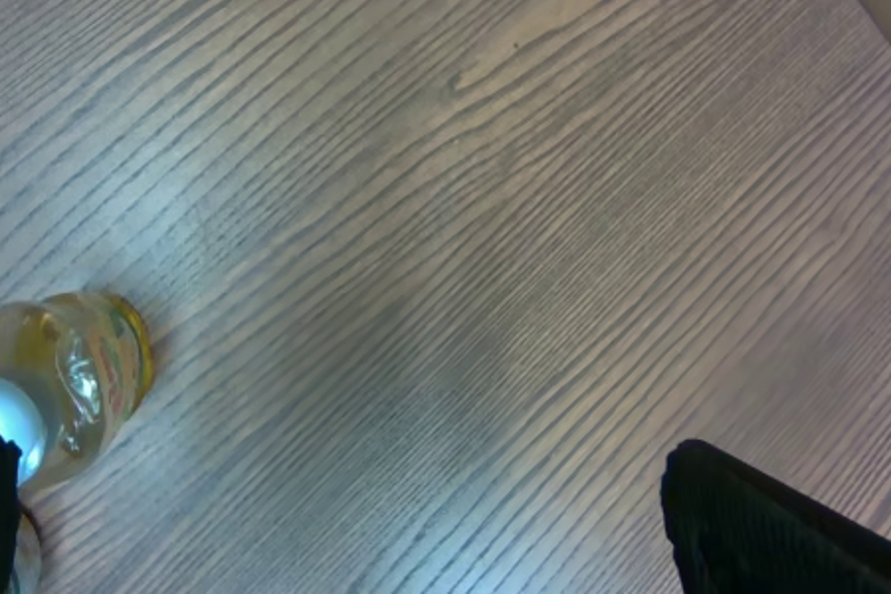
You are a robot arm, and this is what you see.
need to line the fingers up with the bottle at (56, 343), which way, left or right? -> left
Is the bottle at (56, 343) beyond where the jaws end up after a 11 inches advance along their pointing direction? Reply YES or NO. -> NO
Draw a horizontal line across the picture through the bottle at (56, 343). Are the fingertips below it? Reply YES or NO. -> YES
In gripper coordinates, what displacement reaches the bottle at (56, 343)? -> 4.0 inches left, then 2.0 inches down, then 4.3 inches forward
